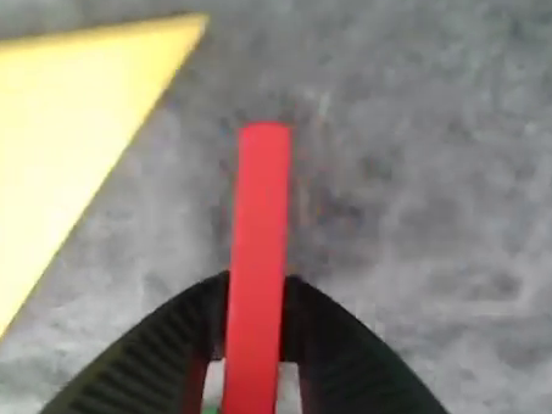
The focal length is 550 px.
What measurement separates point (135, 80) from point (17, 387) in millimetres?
108

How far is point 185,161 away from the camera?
11.9 centimetres

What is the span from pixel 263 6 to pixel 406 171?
0.045 m

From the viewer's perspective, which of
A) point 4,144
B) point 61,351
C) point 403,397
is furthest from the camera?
point 61,351

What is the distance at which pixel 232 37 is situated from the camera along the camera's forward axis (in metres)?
0.103

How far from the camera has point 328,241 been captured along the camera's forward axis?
0.128 meters

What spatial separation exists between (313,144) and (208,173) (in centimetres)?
2.4

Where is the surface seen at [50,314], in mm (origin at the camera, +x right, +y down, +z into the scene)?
(-59, 28, 146)

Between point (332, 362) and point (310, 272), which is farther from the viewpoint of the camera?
point (310, 272)

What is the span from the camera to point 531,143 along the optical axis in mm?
112

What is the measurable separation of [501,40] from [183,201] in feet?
0.237

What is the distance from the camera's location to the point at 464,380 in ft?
0.503

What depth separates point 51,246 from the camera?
126 millimetres

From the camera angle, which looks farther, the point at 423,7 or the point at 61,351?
the point at 61,351

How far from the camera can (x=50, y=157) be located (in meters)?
0.113

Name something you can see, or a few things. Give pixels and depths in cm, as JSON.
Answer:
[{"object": "yellow triangle", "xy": [10, 145], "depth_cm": 11.2}]

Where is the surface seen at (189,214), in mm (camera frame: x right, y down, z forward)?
(-20, 2, 126)

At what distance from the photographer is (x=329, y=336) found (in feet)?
0.349
